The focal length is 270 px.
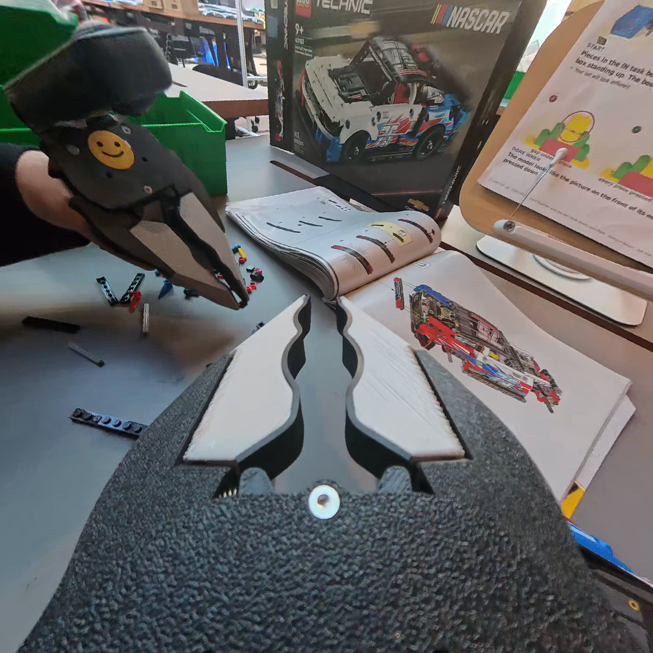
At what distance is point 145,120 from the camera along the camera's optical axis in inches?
19.11

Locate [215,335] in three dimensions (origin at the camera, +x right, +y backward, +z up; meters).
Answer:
(-0.108, -0.266, -0.008)

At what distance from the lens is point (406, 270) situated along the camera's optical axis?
33.3 cm

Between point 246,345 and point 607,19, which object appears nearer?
point 246,345

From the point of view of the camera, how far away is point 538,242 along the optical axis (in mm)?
313

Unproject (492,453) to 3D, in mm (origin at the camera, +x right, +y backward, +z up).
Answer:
(39, -64, -30)

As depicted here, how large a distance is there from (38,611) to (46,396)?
13.4cm

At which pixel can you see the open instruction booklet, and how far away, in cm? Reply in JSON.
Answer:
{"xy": [459, 318], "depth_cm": 30.1}

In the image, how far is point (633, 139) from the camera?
11.02 inches

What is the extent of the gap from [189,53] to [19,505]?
432.4 centimetres

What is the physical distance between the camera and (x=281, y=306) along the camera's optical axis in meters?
0.30

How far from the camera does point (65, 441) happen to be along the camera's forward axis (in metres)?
0.19

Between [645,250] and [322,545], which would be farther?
[645,250]

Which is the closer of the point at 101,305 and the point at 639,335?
the point at 101,305

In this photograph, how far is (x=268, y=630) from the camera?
3.8 centimetres

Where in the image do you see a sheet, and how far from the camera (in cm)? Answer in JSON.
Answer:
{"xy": [565, 123], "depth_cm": 30.2}

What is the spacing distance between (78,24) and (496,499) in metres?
0.72

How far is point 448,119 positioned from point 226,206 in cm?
33.9

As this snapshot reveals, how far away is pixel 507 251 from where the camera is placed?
0.43 m
